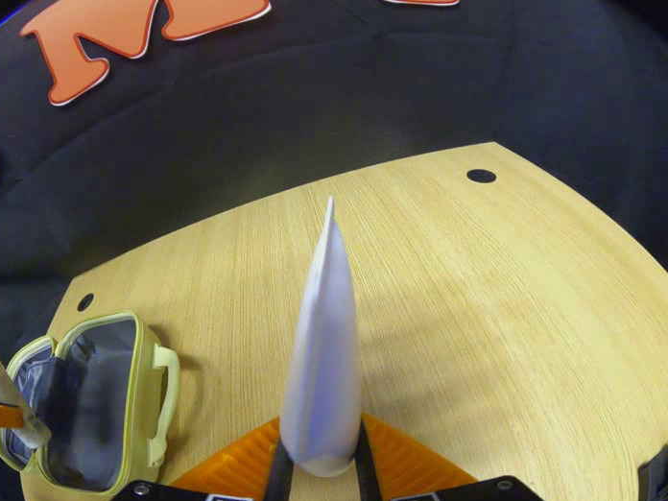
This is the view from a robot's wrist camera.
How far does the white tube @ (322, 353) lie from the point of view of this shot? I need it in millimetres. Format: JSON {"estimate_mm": 109}
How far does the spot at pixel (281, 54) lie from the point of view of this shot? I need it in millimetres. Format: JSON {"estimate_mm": 380}
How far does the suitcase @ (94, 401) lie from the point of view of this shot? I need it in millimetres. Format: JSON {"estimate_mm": 291}
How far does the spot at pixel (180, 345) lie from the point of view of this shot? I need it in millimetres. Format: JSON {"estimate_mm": 370}
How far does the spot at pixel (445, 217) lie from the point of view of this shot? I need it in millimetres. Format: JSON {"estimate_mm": 449}
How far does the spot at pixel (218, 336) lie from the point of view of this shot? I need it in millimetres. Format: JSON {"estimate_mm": 372}
